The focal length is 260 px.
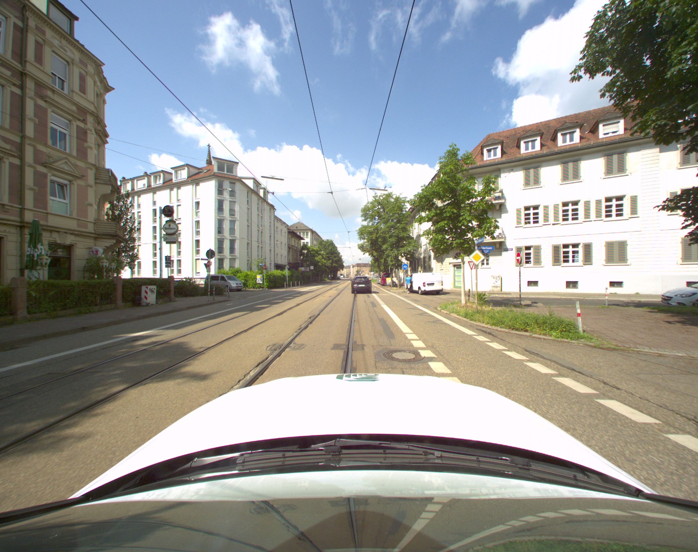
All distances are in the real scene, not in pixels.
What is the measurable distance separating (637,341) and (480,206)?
621 centimetres

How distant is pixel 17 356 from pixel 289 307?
841 cm

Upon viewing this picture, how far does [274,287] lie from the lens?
35.0 metres

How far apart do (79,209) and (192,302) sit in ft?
30.1

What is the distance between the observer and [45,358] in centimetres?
523

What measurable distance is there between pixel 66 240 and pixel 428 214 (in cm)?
2032

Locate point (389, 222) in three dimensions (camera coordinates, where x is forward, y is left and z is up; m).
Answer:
(29.32, -4.04, 5.76)

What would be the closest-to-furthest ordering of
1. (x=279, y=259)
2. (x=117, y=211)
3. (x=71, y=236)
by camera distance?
(x=71, y=236), (x=117, y=211), (x=279, y=259)

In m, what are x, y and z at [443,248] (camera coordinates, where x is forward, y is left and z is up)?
(12.57, -4.30, 1.24)

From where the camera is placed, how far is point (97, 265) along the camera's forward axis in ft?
51.6

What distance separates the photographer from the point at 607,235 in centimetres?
1956

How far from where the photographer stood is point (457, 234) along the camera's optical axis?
1190 cm

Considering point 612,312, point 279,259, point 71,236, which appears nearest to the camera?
point 612,312

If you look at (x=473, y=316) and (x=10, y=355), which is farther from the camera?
(x=473, y=316)

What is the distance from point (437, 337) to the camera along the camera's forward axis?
649cm

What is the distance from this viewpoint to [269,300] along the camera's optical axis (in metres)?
17.1

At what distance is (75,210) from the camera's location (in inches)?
624

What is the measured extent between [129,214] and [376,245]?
27046 mm

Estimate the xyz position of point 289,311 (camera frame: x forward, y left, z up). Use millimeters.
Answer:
(11580, 2857, -1606)

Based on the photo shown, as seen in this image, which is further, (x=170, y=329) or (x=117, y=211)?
(x=117, y=211)

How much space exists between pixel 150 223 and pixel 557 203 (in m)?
52.3

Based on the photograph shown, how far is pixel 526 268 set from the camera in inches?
863

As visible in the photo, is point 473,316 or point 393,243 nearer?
point 473,316
